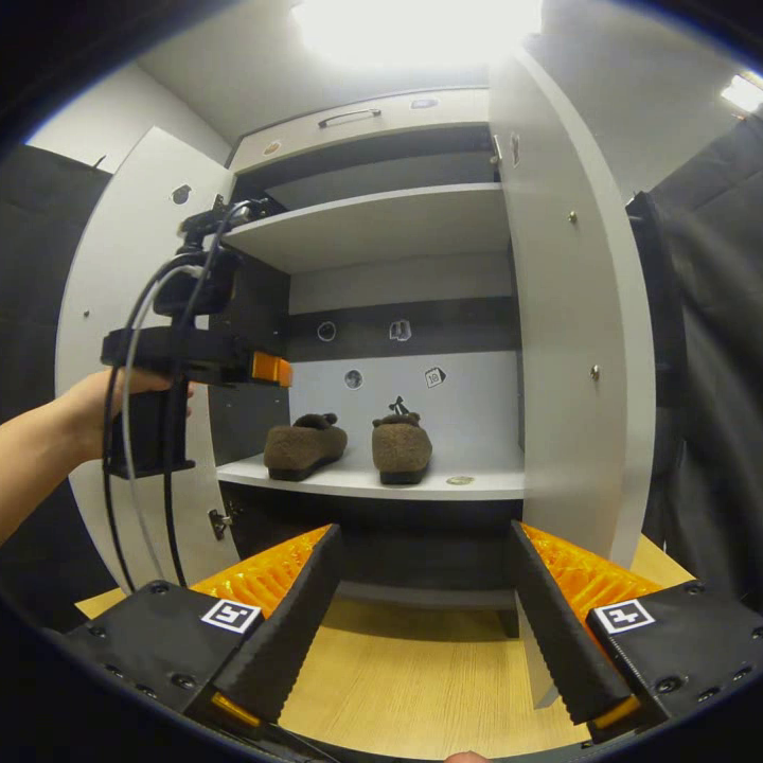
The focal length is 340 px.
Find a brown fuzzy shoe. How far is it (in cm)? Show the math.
Pixel: (400, 436)
Opposite edges: (372, 448), (431, 448)
Apparent size = 431 - 372 = 59 px
Physical size ≈ 7.7 cm
Distance = focal length * physical size / apparent size = 340 * 7.7 / 59 = 44.4 cm
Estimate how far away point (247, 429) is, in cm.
56.3
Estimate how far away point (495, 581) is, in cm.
42.5
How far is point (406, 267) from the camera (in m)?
0.68
